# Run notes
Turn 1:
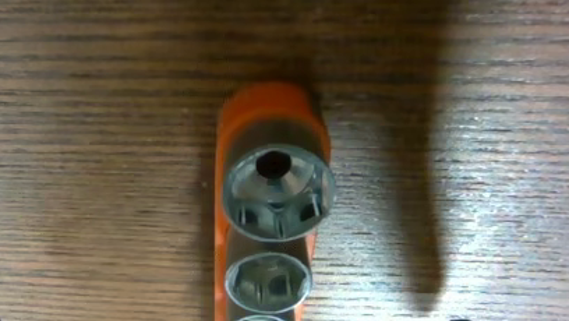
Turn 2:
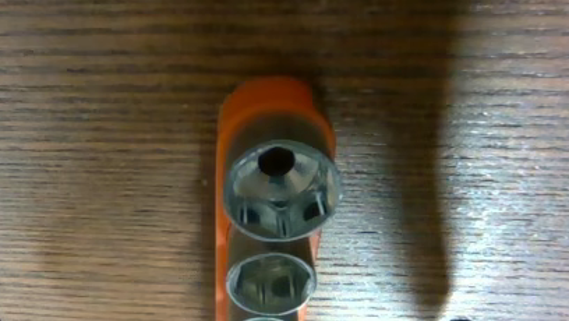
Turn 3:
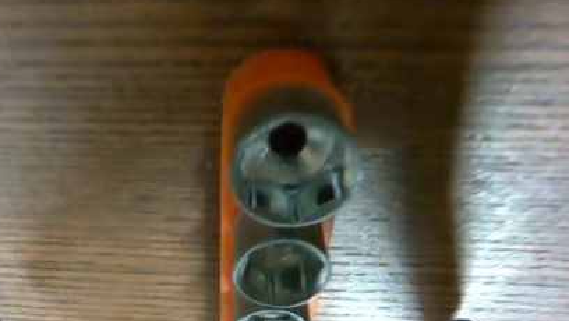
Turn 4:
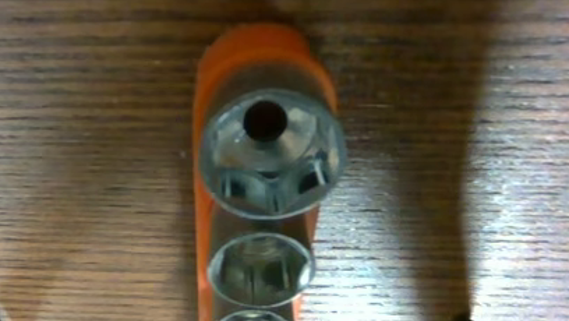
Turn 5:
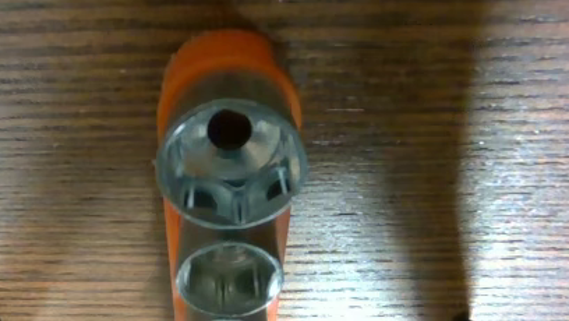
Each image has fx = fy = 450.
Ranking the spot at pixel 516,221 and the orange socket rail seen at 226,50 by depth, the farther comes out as the spot at pixel 516,221.
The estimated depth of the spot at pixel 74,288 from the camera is 84 mm.
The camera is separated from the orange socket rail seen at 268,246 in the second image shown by 66 mm.
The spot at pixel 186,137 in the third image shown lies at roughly 76 mm from the camera.
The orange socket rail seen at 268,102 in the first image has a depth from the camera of 70 mm.
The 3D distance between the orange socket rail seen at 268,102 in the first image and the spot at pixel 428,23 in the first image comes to 28 mm.
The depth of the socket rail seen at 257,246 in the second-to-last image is 56 mm.
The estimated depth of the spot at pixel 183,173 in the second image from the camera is 83 mm.
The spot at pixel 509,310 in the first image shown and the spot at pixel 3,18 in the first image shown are 119 mm apart.
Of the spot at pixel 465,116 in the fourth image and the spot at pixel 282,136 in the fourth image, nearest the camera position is the spot at pixel 282,136 in the fourth image.
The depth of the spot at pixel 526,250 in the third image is 93 mm.
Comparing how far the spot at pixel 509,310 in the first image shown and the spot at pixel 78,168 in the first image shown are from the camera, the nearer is the spot at pixel 78,168 in the first image shown.
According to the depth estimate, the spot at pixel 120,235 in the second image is 89 mm from the camera.
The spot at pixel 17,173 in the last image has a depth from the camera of 69 mm.
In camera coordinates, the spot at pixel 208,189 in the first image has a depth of 87 mm.
